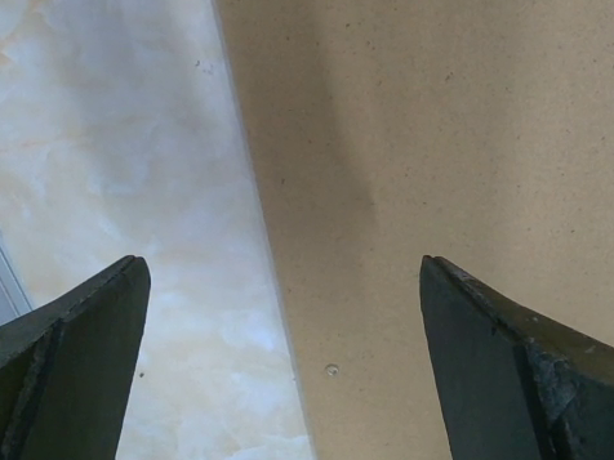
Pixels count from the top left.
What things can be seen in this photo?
A plain brown board, a pale marbled surface, and two dark gripper fingers at the bottom corners.
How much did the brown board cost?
Can't tell from the photo.
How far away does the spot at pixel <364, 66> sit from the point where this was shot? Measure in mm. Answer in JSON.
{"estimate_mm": 161}
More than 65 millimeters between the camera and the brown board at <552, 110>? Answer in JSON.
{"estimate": true}
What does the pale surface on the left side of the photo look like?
It is a whitish, slightly glossy surface with faint tan marbling, like stone or tile.
